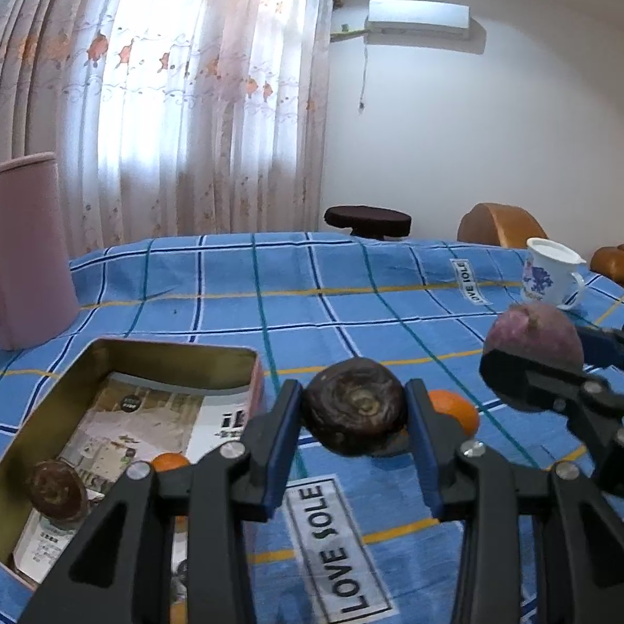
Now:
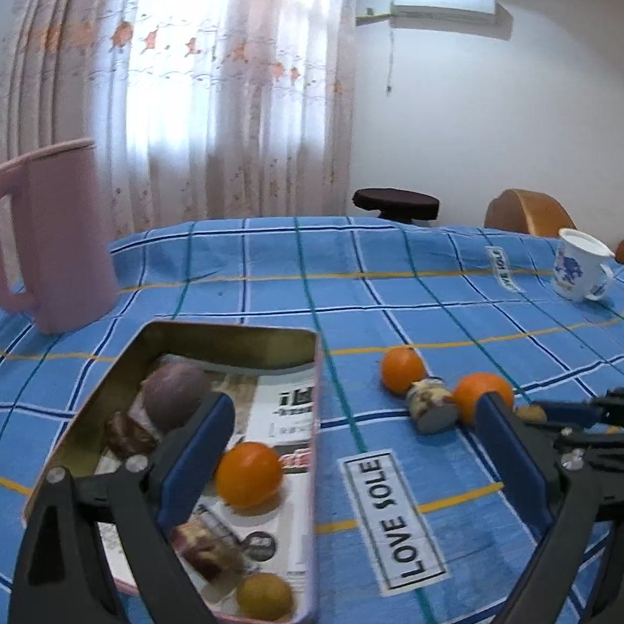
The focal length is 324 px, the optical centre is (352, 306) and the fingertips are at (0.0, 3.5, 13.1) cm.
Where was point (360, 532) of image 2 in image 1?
[298, 563]
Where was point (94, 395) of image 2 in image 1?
[35, 413]
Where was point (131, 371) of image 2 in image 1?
[79, 389]
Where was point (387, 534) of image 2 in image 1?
[326, 566]
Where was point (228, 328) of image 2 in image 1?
[174, 347]
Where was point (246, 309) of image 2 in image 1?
[198, 327]
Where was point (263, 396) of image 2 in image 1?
[206, 418]
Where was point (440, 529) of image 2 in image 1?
[385, 561]
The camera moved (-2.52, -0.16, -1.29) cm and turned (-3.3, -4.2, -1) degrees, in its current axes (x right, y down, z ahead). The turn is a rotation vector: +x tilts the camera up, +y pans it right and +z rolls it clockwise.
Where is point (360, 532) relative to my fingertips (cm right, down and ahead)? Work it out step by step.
Match in image 1: (298, 563)
Lens distortion: too large to triangulate
Depth ≈ 14.7 cm
Right of the camera ≈ 0.4 cm
Down from the camera ≈ 12.5 cm
Offset = (right, down, depth) - fingertips = (0.4, 12.5, 14.7) - (0.0, 3.5, 13.1) = (0.4, 9.0, 1.6) cm
Would the fingertips close on that exact spot? no
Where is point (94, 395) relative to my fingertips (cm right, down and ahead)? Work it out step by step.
Match in image 1: (35, 413)
Lens distortion: too large to triangulate
Depth ≈ 15.3 cm
Right of the camera ≈ -16.6 cm
Down from the camera ≈ 5.7 cm
Offset = (right, down, depth) - fingertips = (-16.6, 5.7, 15.3) - (0.0, 3.5, 13.1) = (-16.6, 2.2, 2.2) cm
Would the fingertips close on that exact spot? no
